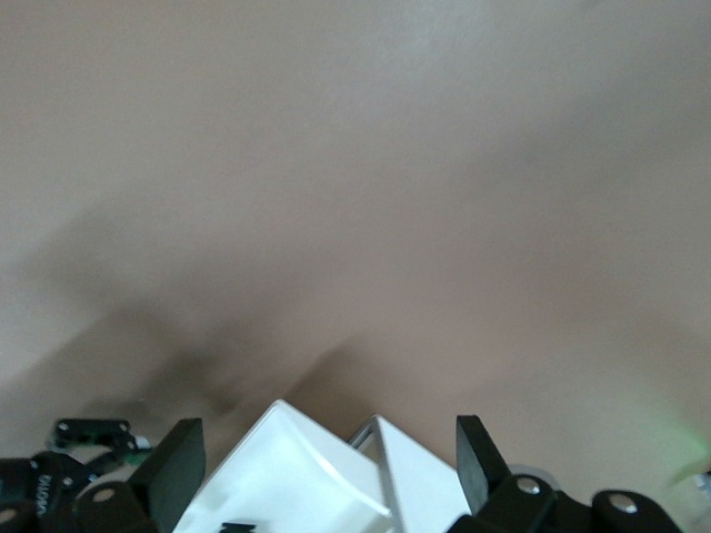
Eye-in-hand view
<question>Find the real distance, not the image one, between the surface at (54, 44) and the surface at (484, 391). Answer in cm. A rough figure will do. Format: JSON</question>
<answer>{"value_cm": 54}</answer>
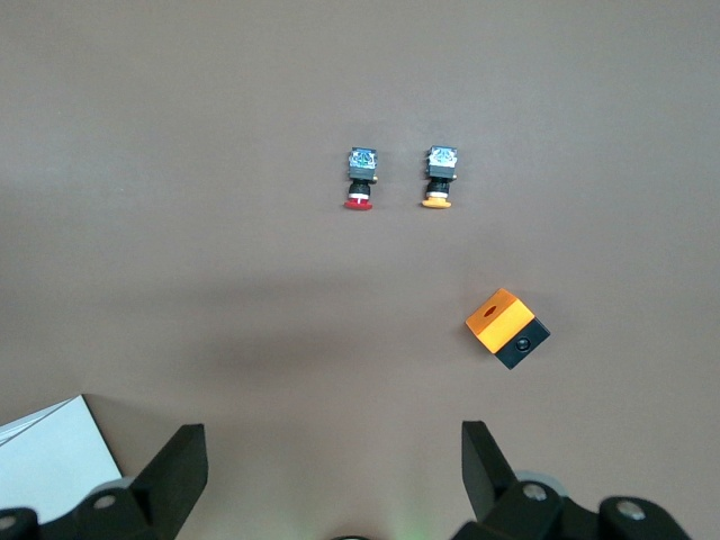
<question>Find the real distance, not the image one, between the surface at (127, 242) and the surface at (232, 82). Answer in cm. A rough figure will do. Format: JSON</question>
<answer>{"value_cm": 27}</answer>
